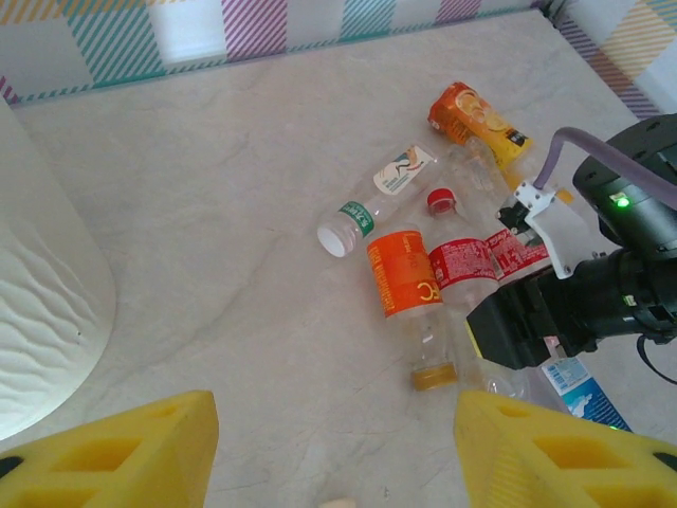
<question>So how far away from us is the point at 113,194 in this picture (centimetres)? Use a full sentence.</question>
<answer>The point at 113,194 has a depth from the camera of 45.3 centimetres.</answer>
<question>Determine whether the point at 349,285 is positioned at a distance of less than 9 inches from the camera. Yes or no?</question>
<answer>no</answer>
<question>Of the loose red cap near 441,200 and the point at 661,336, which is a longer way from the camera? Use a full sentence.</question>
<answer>Of the loose red cap near 441,200 and the point at 661,336, the one farther from the camera is the loose red cap near 441,200.</answer>
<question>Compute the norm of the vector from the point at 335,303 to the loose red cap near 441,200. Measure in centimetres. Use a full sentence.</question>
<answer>A straight line from the point at 335,303 to the loose red cap near 441,200 would be 17.1 centimetres long.</answer>
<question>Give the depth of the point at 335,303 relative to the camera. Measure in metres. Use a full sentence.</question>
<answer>Measured from the camera, the point at 335,303 is 0.432 metres away.</answer>
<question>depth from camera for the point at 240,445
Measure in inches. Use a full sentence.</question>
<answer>From where the picture was taken, the point at 240,445 is about 14.3 inches away.</answer>
